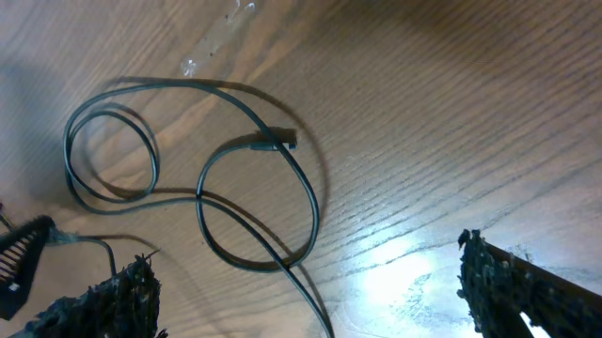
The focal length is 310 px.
Which has the lower depth value, point column 145, row 138 or point column 525, row 99?
Answer:
point column 525, row 99
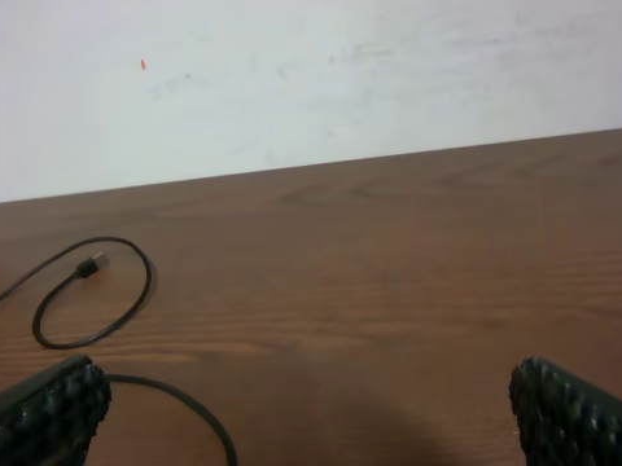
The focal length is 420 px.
Which has the lower depth value, point column 114, row 325 or point column 114, row 192?
Answer:
point column 114, row 325
